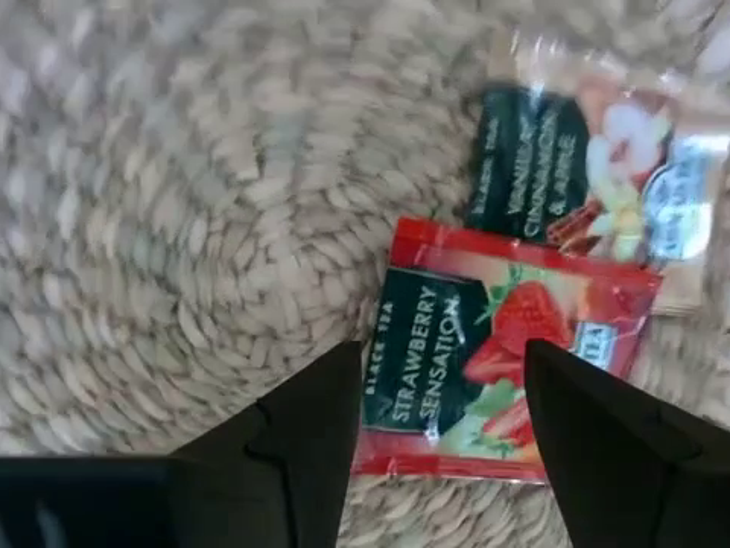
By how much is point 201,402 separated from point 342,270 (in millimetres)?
48

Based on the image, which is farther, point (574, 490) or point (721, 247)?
point (721, 247)

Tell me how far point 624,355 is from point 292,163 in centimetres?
10.3

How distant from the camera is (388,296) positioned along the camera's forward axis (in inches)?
4.74

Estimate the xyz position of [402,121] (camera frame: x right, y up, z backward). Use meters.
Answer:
(0.010, 0.038, -0.124)

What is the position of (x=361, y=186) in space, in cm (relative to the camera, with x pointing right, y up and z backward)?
(-0.1, 2.2, -12.4)

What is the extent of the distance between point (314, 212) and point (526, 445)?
8.4cm

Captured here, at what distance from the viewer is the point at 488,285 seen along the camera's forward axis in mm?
123

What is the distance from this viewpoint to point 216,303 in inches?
4.90

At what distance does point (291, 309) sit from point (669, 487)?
0.090 m

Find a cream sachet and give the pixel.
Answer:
[596,168]

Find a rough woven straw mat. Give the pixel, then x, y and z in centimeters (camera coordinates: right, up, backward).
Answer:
[139, 229], at (-5.3, 1.1, -12.1)

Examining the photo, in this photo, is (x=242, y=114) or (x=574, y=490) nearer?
(x=574, y=490)

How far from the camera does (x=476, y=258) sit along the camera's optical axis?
0.122m

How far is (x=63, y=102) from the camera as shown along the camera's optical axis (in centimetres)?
11.7

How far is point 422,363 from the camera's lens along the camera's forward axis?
0.404 ft

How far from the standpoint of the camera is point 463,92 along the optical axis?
0.407 ft

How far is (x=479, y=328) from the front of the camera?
4.87 inches
